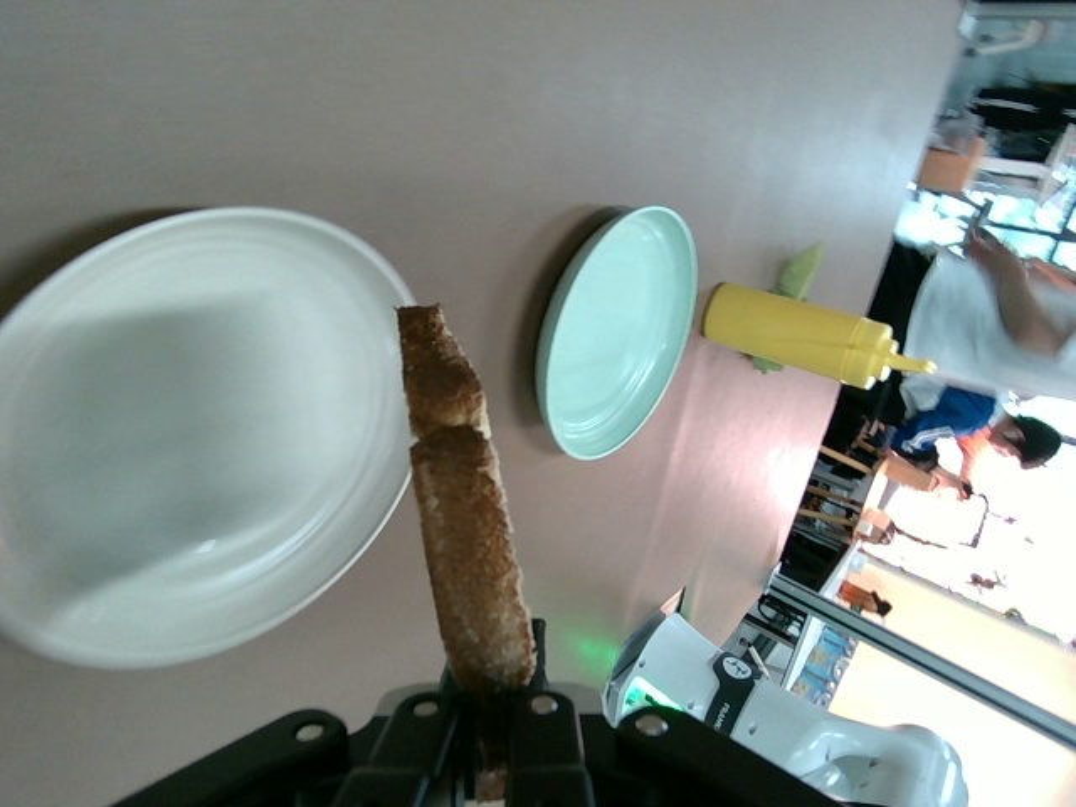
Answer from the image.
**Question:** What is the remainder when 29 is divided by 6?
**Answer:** The remainder is 5.

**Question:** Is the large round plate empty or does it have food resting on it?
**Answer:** The large round plate is empty.

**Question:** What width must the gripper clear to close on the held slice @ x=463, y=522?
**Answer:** roughly 0.016 m

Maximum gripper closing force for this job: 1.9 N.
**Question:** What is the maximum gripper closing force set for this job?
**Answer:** The maximum gripper closing force is 1.9 N.

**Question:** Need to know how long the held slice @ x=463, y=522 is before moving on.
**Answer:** roughly 0.086 m

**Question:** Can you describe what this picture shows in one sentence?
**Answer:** A black gripper holds a browned slice of bread edge-on over a table with a white plate, a pale green dish and a yellow squeeze bottle, with people and a white robot arm in the background.

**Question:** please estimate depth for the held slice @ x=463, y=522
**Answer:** roughly 0.119 m

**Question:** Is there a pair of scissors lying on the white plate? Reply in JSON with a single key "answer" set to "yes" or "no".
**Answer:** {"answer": "no"}

